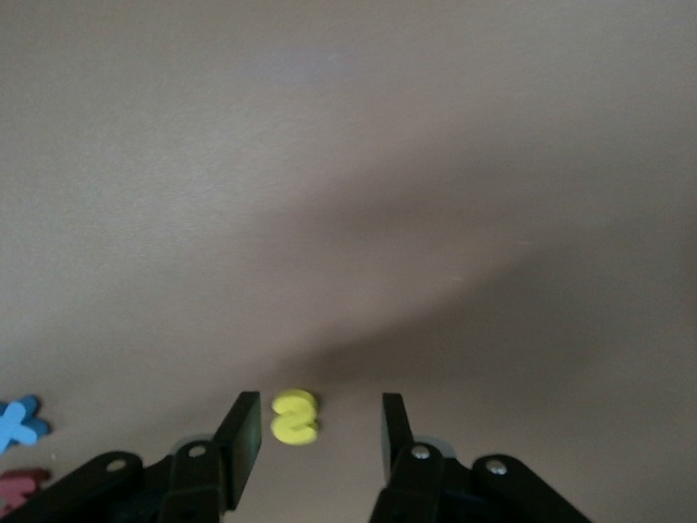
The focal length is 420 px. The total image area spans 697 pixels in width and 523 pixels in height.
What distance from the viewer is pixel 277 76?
17.9cm

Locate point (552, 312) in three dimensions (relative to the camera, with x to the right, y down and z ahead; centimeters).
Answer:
(9.4, 2.3, 19.7)

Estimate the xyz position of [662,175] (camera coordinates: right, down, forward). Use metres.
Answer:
(0.139, -0.039, 0.187)

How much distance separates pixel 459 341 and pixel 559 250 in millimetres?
62

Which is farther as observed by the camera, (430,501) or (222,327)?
(222,327)

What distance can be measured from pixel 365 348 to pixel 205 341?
7.5 cm

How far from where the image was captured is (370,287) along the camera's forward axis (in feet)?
0.635

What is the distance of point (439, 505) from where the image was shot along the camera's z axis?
101 millimetres

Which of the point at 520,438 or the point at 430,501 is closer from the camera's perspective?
the point at 430,501

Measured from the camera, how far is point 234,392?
0.201 m

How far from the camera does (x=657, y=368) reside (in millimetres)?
202

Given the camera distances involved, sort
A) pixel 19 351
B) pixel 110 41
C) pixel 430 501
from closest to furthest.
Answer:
pixel 430 501 < pixel 110 41 < pixel 19 351

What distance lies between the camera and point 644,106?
0.596 feet

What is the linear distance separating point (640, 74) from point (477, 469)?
7.00 inches

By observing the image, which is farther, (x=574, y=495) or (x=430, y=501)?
(x=574, y=495)

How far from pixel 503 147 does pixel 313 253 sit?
9.6cm

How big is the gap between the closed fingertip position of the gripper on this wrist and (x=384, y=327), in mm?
52

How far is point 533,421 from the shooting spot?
8.09 inches

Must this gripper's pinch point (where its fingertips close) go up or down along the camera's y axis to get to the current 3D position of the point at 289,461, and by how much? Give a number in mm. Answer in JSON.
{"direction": "down", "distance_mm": 38}

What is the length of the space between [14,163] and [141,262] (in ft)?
0.223

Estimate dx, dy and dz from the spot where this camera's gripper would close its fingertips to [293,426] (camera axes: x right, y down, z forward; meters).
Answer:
(-0.016, 0.016, 0.031)

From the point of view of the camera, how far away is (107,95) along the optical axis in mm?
179

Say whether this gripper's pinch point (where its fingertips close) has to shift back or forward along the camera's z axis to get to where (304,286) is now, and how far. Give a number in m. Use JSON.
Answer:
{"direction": "forward", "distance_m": 0.029}

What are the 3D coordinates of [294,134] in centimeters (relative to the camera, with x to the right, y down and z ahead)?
(-2.5, -5.6, 18.3)

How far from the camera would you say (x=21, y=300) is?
193mm

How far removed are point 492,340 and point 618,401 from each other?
0.234 feet

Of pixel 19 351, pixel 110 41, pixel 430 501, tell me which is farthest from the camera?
pixel 19 351
